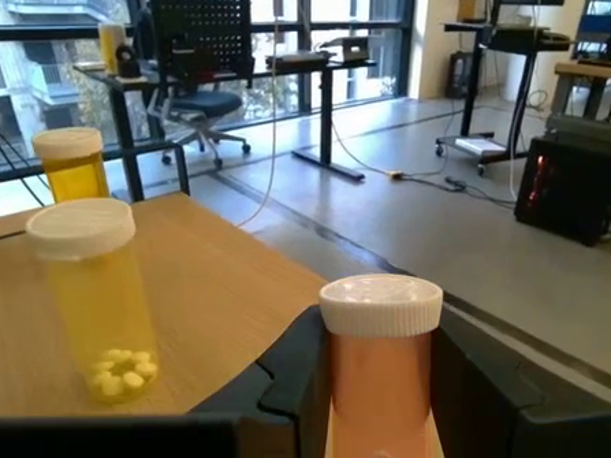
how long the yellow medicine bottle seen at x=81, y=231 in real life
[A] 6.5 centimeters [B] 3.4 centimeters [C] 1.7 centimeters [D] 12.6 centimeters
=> A
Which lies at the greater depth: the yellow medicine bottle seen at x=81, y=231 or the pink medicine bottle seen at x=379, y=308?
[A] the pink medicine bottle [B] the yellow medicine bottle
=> B
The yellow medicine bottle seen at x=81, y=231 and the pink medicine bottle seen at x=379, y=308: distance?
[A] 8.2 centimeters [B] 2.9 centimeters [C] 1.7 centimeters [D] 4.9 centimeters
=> A
